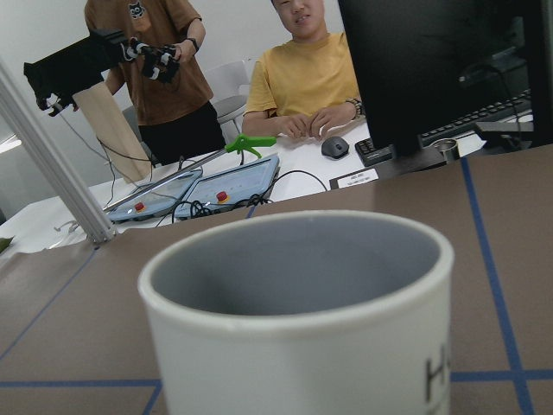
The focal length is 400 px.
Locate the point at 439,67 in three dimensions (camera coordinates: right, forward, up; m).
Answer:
(0.280, 0.690, 0.241)

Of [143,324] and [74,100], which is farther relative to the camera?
[74,100]

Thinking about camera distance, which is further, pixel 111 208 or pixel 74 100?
pixel 74 100

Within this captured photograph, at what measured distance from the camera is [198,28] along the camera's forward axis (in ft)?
5.905

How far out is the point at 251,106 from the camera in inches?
61.25

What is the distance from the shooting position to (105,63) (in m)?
1.391

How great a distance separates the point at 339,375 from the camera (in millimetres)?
84

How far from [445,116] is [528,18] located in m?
0.193

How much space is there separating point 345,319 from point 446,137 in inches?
38.95

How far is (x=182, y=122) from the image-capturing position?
6.309 ft

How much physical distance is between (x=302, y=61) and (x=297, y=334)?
149.5 centimetres

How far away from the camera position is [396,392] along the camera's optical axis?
89 millimetres

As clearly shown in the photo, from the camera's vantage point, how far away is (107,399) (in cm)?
51.9

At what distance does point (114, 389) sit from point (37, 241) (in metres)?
1.176

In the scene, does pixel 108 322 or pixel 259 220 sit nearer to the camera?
pixel 259 220

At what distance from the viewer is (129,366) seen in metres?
0.557

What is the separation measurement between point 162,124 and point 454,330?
1761mm

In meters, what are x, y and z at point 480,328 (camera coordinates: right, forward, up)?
(0.205, 0.403, -0.124)

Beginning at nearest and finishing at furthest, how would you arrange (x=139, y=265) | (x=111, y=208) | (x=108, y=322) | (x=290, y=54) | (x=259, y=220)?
1. (x=259, y=220)
2. (x=108, y=322)
3. (x=139, y=265)
4. (x=111, y=208)
5. (x=290, y=54)

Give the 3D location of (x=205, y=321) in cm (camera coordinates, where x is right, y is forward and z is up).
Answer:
(-1.5, 8.6, -2.5)

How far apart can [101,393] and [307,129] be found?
0.947 meters

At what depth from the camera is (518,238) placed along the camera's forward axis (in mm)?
483

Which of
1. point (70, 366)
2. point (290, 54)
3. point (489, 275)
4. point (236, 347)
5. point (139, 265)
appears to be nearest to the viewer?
point (236, 347)
